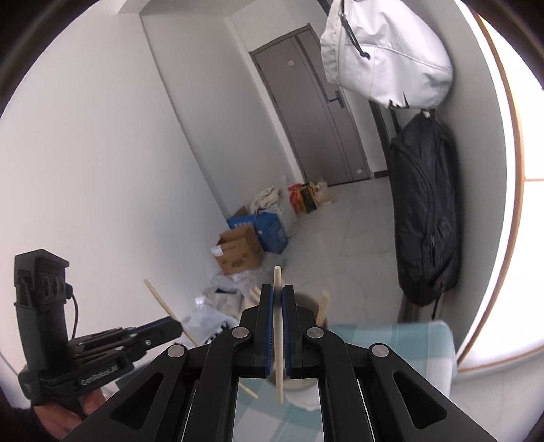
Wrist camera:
d(the point at (142,117), the point at (238,300)) (m): 1.3
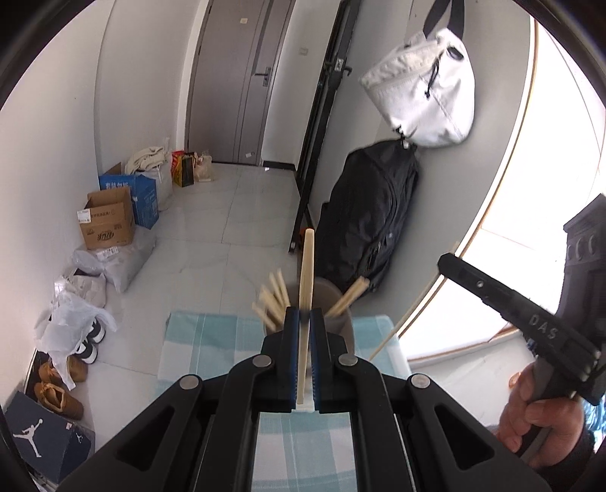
d(the point at (275,393), the point at (484,380)) (m): 1.3
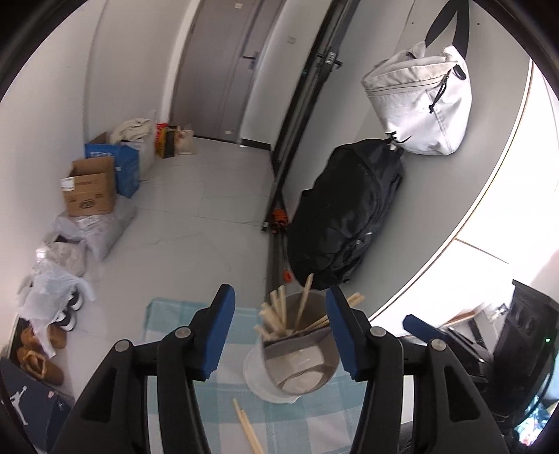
d(the point at (340,258), the point at (322,366)) (m): 0.3
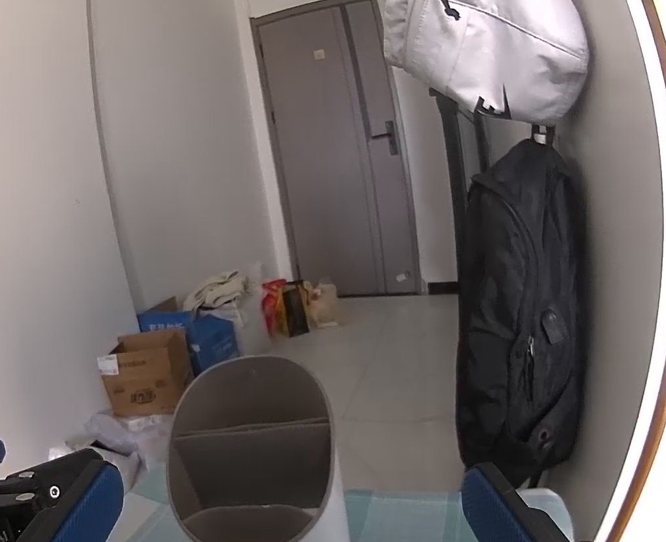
d(the point at (582,396), the point at (292,514)) (m): 0.4
